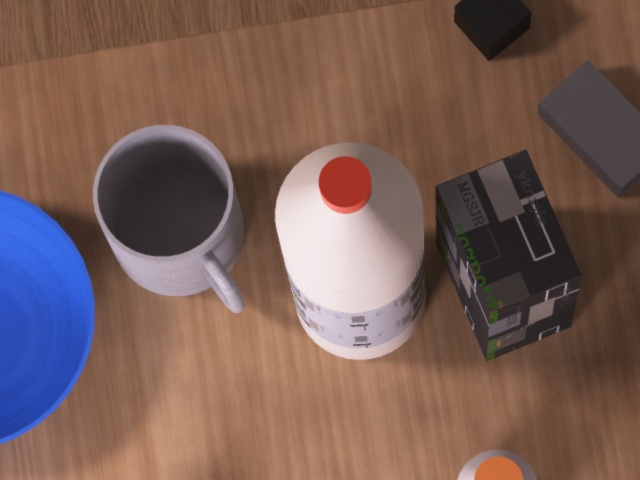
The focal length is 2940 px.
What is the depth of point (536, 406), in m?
1.948
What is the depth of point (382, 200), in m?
1.700
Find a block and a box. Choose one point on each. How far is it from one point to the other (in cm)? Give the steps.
Block: at (596, 126), depth ≈ 196.1 cm
Box: at (506, 255), depth ≈ 180.7 cm
Difference in the image plane ≈ 11.0 cm
Depth difference = 196.1 - 180.7 = 15.4 cm
Straight-line distance = √(difference in the image plane² + depth difference²) = √(11.0² + 15.4²) = 18.9 cm
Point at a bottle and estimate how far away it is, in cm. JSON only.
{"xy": [354, 249], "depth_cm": 170.9}
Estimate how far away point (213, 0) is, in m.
2.821
